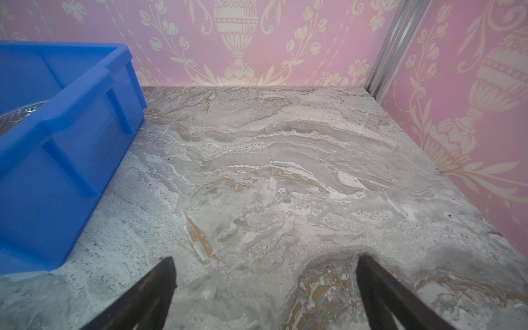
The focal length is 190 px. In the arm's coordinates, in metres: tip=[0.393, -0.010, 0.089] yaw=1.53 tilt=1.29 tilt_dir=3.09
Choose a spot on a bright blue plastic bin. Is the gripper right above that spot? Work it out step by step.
Bright blue plastic bin: at (63, 151)
Spot straight below the gripper: (261, 306)
Error right in the image ≈ -0.164 m
Error up in the image ≈ 0.078 m
Image right, in the arm's axes = (cos(yaw), sin(yaw)) = (cos(1.53), sin(1.53)) = (0.041, 0.999)
Image up, in the arm's axes = (-sin(yaw), cos(yaw)) = (-0.999, 0.041)
Move = error right × image right + error up × image up = -0.164 × (0.041, 0.999) + 0.078 × (-0.999, 0.041) = (-0.085, -0.161) m
New position = tip + move = (0.393, -0.010) + (-0.085, -0.161) = (0.308, -0.171) m
Distance to move = √((-0.085)² + (-0.161)²) = 0.182 m
Lined up (within 0.02 m)? 0.182 ≥ 0.02, so no
